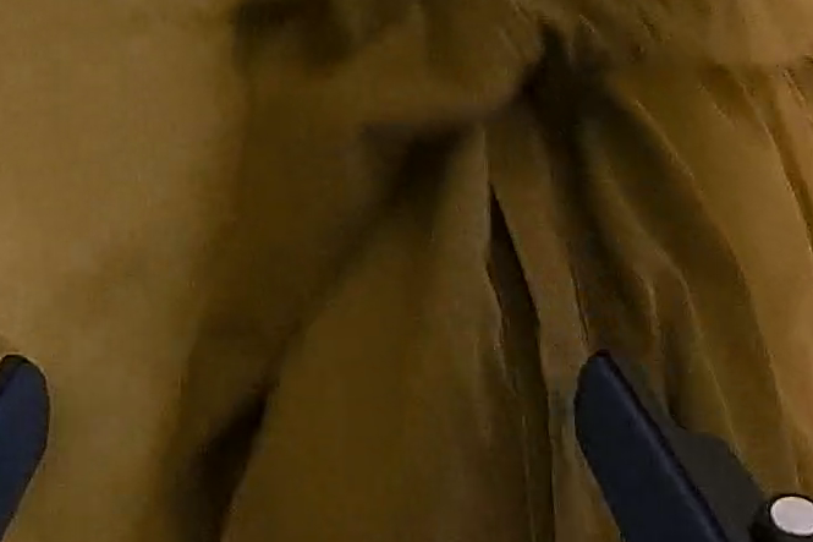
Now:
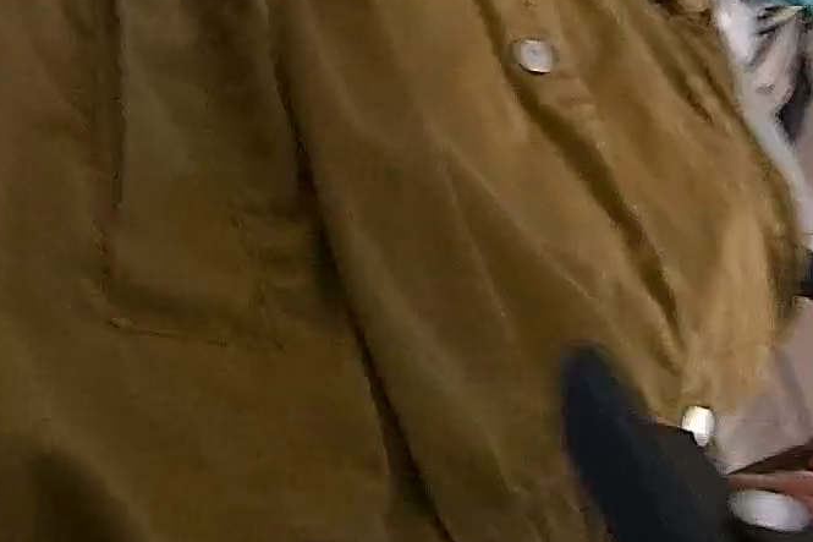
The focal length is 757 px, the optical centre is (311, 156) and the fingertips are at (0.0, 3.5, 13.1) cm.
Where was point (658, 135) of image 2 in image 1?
out of view
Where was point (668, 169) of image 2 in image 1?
out of view
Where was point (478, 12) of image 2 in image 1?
[806, 226]
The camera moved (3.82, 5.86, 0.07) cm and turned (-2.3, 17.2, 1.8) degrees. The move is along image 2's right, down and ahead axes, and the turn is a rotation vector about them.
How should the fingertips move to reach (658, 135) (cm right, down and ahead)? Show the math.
In image 1: out of view, so can't triangulate
Depth: about 27.2 cm
Right of the camera: about 13.5 cm
Down from the camera: about -0.8 cm
Offset = (right, down, depth) - fingertips = (13.5, -0.8, 27.2) - (0.0, 3.5, 13.1) = (13.5, -4.3, 14.1) cm
Between the fingers? no
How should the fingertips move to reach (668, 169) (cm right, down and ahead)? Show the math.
In image 1: out of view, so can't triangulate
Depth: about 26.3 cm
Right of the camera: about 13.5 cm
Down from the camera: about 0.5 cm
Offset = (right, down, depth) - fingertips = (13.5, 0.5, 26.3) - (0.0, 3.5, 13.1) = (13.5, -3.0, 13.2) cm
Between the fingers? no
